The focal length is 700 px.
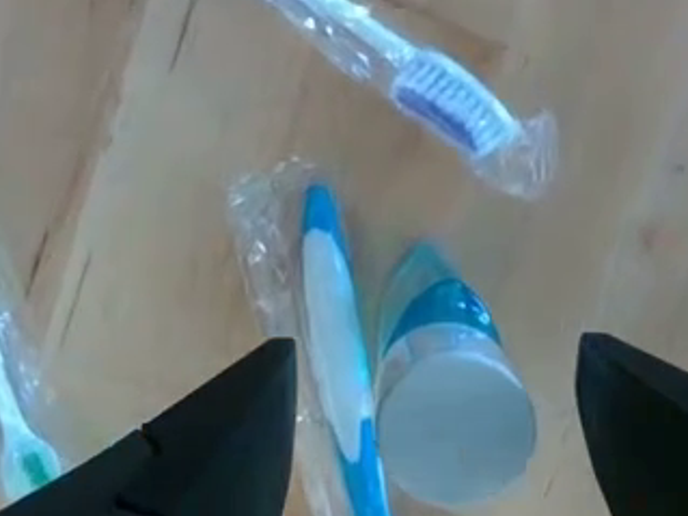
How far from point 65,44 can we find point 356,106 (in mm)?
75

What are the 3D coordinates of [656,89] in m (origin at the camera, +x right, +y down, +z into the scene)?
(0.080, -0.043, 0.175)

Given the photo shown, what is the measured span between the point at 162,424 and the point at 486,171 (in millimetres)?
125

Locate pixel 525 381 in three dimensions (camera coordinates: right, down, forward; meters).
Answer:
(0.049, 0.033, 0.186)

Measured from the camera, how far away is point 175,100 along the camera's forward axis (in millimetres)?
180

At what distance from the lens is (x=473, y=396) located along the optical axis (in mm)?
97

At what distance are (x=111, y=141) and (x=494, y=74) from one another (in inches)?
3.90

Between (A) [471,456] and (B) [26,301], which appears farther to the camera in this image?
(B) [26,301]

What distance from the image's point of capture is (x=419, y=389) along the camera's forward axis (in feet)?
0.319

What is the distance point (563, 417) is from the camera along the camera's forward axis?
0.613ft

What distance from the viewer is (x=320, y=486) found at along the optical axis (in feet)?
0.622

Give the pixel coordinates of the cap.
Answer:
(449, 419)

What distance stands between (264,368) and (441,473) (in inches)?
1.17

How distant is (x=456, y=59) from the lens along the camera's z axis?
0.578 feet

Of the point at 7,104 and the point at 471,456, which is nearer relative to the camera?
the point at 471,456

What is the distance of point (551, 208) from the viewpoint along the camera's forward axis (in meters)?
0.180

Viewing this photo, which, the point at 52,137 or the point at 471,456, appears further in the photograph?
the point at 52,137

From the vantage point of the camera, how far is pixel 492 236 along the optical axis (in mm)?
181
